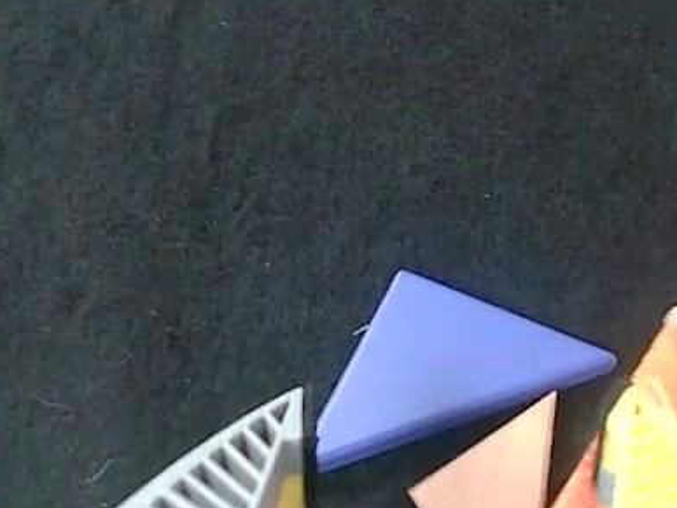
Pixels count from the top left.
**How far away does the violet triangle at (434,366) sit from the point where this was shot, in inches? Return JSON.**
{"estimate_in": 6.5}

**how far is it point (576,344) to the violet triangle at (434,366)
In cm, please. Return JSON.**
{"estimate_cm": 3.0}

